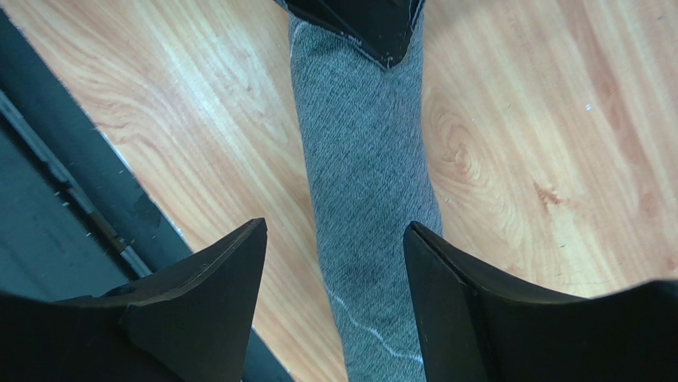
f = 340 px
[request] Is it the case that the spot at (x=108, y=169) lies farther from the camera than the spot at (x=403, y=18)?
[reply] yep
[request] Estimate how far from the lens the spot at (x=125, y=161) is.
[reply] 188 mm
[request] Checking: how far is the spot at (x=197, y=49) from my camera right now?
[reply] 182 mm
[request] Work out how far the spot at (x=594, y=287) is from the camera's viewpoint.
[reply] 235 mm
